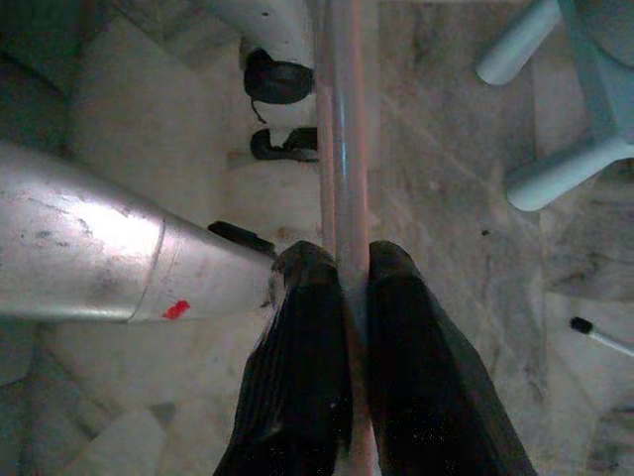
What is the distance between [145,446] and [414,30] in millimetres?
1013

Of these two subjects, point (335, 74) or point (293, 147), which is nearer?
point (335, 74)

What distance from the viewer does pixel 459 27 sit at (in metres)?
0.82

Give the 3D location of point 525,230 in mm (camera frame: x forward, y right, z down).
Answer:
(776, 408, -8)

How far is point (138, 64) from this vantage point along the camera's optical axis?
0.88 metres

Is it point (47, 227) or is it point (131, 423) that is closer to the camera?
point (47, 227)

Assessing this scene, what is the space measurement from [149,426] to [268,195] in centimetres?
52.5

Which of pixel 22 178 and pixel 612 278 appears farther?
pixel 612 278

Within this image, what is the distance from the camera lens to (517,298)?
76.3 centimetres

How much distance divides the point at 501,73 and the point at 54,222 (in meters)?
0.81

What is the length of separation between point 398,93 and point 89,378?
2.872 feet

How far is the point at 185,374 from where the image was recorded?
79.6 cm

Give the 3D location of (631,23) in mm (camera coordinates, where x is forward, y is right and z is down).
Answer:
(451, 356, -238)

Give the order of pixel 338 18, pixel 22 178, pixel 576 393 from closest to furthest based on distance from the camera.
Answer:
pixel 338 18, pixel 22 178, pixel 576 393

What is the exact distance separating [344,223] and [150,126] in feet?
2.93

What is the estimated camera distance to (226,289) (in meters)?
0.32

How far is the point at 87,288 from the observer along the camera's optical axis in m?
0.20

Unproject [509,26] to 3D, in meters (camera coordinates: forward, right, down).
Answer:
(0.680, 0.331, -0.357)

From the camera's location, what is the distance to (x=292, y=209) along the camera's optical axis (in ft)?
2.62

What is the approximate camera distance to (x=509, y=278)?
76.8 cm

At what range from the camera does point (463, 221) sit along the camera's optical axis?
2.566ft

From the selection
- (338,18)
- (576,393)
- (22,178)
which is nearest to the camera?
(338,18)

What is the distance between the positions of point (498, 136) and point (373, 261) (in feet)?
2.69
